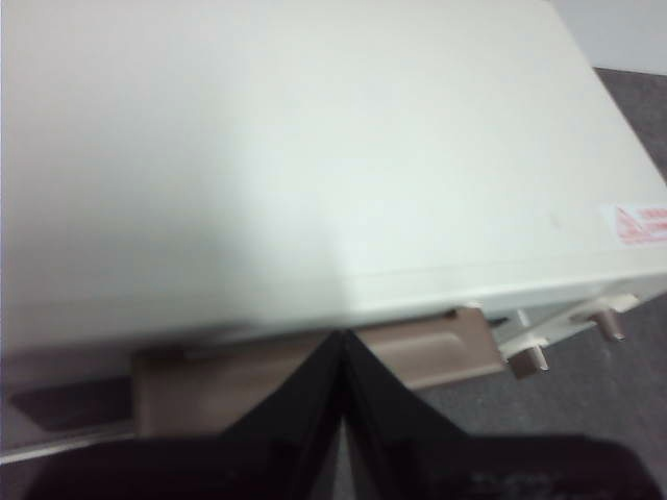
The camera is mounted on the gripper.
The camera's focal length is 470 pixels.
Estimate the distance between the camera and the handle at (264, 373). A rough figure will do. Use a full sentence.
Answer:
The range from the camera to the handle at (264, 373) is 16 cm.
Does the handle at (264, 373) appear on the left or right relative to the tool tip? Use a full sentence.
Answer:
In the photo, the handle at (264, 373) is found to the left of the gripper.
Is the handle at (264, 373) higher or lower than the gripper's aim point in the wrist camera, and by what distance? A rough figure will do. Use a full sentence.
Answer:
For the arm to point straight at the handle at (264, 373), its up/down shift in the gripper's own frame is 2 cm down.
